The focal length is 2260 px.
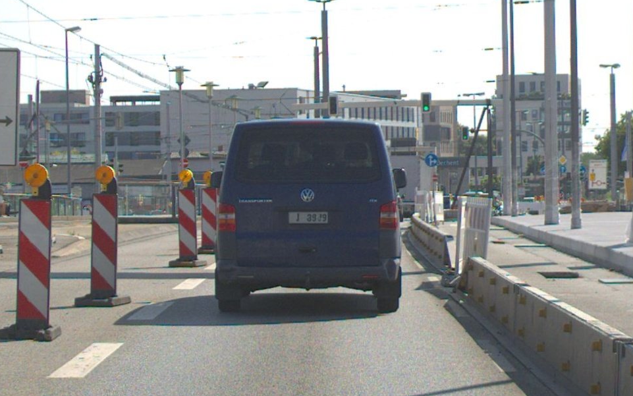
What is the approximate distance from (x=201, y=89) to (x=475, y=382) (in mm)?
53232

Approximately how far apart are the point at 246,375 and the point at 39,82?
73.8 feet

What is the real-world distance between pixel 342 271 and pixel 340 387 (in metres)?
6.46

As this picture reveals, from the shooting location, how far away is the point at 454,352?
17.8m

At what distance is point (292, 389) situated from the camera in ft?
48.9

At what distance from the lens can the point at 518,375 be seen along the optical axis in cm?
1594

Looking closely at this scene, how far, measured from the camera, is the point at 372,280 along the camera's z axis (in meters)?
21.6

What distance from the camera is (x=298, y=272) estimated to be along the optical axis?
850 inches

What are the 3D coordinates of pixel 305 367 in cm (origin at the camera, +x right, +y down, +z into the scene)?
(-8, 123, 1650)

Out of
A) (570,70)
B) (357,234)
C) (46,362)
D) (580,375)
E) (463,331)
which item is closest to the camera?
(580,375)

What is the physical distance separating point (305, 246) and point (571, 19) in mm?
38196

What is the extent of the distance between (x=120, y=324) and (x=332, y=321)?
2072 mm

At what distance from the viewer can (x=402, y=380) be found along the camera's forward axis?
51.2 ft

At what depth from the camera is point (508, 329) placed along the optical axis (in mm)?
20175

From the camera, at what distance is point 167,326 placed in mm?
20680

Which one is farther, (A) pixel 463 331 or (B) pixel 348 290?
(B) pixel 348 290

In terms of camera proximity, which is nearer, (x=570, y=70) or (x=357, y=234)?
(x=357, y=234)

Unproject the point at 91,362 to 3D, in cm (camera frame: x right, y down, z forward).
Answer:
(-168, 122, 1698)

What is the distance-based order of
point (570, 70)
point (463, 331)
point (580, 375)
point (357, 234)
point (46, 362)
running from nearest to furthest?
point (580, 375), point (46, 362), point (463, 331), point (357, 234), point (570, 70)

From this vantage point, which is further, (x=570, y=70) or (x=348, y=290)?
(x=570, y=70)

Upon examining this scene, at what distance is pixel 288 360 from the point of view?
17156 mm

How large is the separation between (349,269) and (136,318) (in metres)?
2.13

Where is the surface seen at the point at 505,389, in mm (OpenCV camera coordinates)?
(1252, 1259, 14955)
